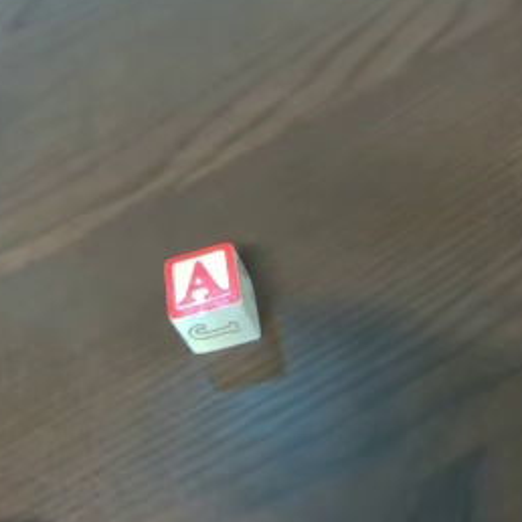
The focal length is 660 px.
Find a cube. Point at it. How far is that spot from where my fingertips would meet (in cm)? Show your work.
Where the fingertips would meet: at (221, 427), depth ≈ 9.5 cm
Cube: at (209, 282), depth ≈ 25.9 cm
Ahead = object depth - fingertip depth = 25.9 - 9.5 = 16.4 cm
Right of the fingertips ≈ -0.5 cm
Down from the fingertips ≈ 0.3 cm
Distance = √(ahead² + right² + down²) = √(16.4² + (-0.5)² + 0.3²) = 16.4 cm
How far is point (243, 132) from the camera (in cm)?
35.4
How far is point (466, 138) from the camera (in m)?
0.305
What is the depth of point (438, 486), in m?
0.214
